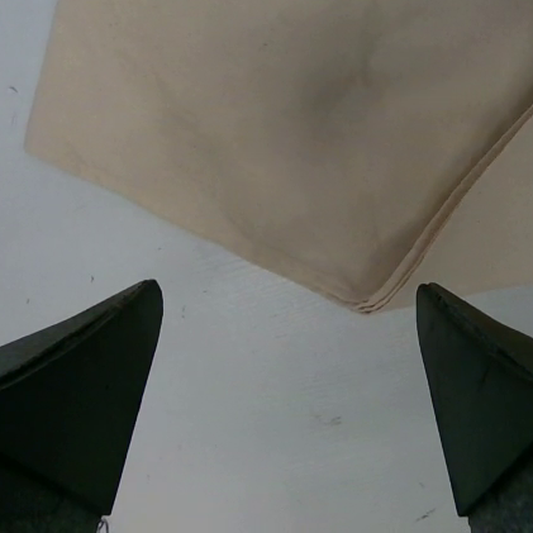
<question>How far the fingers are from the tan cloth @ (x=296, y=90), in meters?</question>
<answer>0.131 meters</answer>
